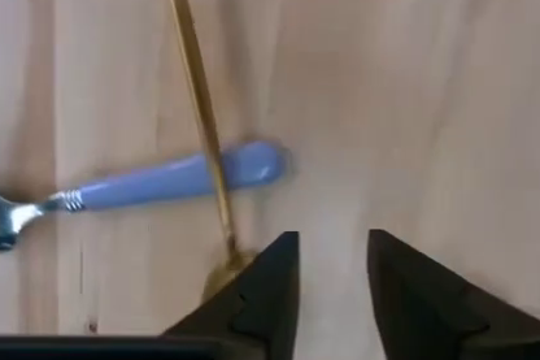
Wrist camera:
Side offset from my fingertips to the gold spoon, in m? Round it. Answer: 0.05 metres left
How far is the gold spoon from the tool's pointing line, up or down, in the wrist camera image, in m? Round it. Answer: 0.05 metres up
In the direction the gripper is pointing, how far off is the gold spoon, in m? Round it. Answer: 0.07 metres
